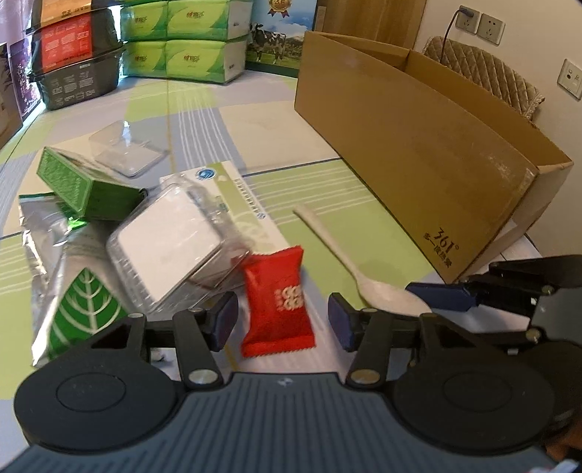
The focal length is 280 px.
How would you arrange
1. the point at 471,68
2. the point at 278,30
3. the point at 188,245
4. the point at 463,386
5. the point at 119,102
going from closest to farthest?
1. the point at 463,386
2. the point at 188,245
3. the point at 119,102
4. the point at 278,30
5. the point at 471,68

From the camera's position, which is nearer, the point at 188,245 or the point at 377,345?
the point at 377,345

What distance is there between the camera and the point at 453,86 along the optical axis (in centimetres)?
32.6

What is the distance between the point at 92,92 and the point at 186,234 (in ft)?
1.498

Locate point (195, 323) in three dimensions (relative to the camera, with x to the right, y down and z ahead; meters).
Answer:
(-0.033, 0.030, 0.090)

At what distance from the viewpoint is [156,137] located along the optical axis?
0.300 m

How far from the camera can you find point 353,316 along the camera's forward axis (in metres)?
0.104

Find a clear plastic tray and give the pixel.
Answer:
[123,153]

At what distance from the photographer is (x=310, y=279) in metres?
0.203

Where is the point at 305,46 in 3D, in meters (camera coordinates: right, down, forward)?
(0.021, -0.256, 0.311)

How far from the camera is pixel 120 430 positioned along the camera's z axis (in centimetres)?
3.7

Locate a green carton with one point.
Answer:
(82,187)

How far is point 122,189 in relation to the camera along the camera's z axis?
191mm

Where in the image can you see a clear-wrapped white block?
(167, 247)

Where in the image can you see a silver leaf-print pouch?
[68,276]

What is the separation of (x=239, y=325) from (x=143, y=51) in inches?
21.39

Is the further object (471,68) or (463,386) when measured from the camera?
(471,68)

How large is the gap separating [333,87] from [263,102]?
151 millimetres

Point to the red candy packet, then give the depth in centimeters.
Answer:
(276, 302), 15.7 centimeters

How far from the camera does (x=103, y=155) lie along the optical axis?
0.265m

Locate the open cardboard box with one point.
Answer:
[419,150]

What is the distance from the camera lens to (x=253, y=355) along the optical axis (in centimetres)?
15.6

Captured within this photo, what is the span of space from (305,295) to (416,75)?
0.420 meters
